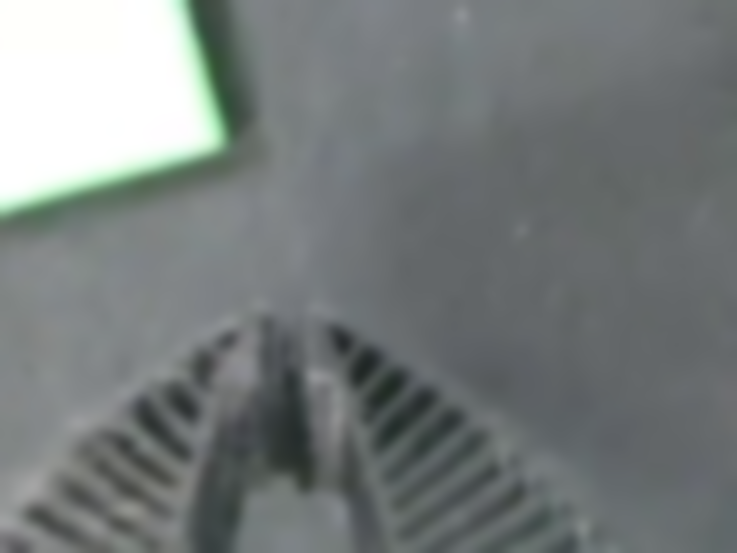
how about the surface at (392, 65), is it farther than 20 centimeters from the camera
no
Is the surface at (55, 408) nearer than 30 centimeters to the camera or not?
yes
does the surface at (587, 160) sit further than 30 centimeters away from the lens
no
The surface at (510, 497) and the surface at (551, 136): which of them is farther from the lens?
Depth comparison of the surface at (510, 497) and the surface at (551, 136): the farther is the surface at (551, 136).
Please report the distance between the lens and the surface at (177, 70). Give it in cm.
The surface at (177, 70) lies at roughly 13.6 centimeters from the camera.
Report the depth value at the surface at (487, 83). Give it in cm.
Judging by eye, the surface at (487, 83) is 14.4 centimeters from the camera.
